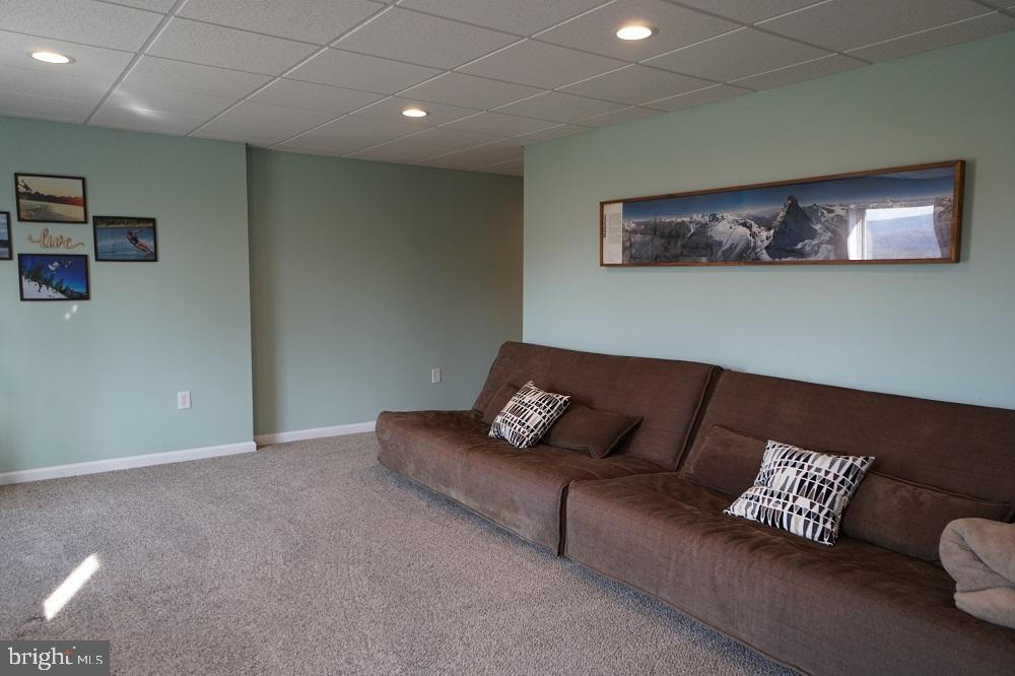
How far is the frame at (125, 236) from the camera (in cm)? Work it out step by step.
Edges: (93, 239), (157, 239)
Real size ≈ 42.8 cm
Size in the image = 157 - 93 = 64 px
Focal length ≈ 760 px
Depth = focal length * real size / size in the image = 760 * 42.8 / 64 = 508.2 cm
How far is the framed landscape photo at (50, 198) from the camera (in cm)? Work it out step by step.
Edges: (15, 198), (86, 198)
Real size ≈ 44.8 cm
Size in the image = 86 - 15 = 71 px
Depth = focal length * real size / size in the image = 760 * 44.8 / 71 = 479.5 cm
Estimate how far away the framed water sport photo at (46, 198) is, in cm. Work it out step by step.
Edges: (15, 198), (86, 198)
Real size ≈ 44.8 cm
Size in the image = 86 - 15 = 71 px
Depth = focal length * real size / size in the image = 760 * 44.8 / 71 = 479.5 cm
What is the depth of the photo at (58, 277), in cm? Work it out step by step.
Edges: (18, 277), (89, 277)
Real size ≈ 45.1 cm
Size in the image = 89 - 18 = 71 px
Depth = focal length * real size / size in the image = 760 * 45.1 / 71 = 482.8 cm
